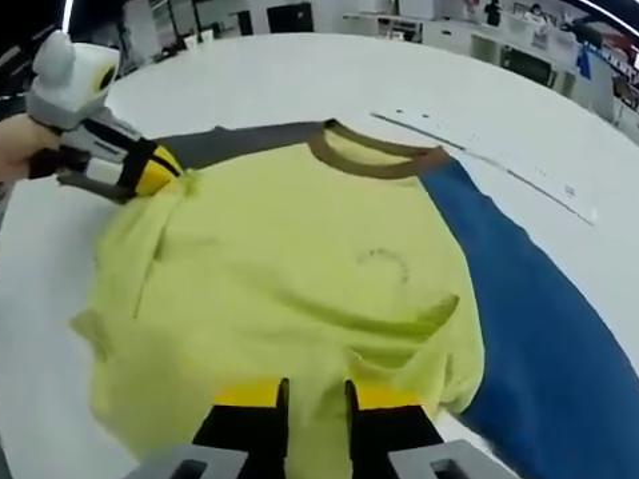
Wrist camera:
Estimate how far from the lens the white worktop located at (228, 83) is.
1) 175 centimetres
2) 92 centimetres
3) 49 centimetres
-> 3) 49 centimetres
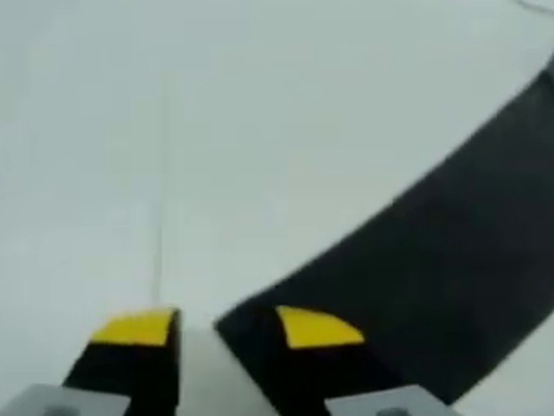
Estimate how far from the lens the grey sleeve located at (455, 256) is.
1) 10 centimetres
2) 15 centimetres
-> 2) 15 centimetres
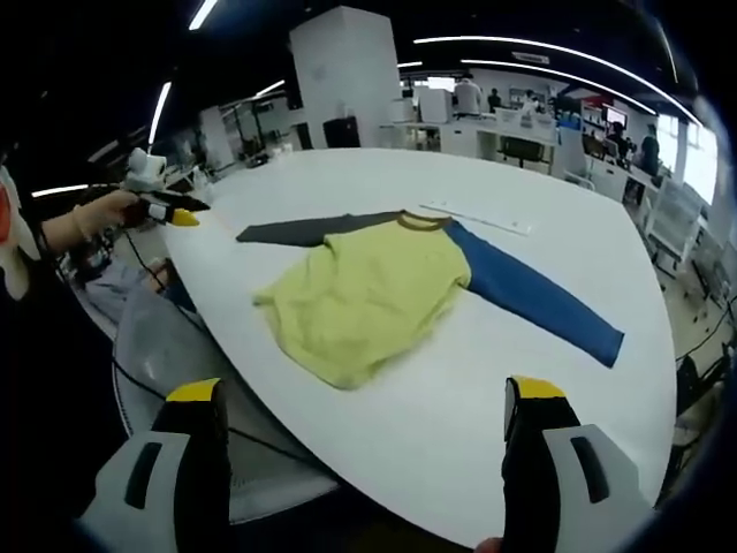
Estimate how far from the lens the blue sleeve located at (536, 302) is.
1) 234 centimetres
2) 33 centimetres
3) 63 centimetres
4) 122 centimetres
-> 2) 33 centimetres
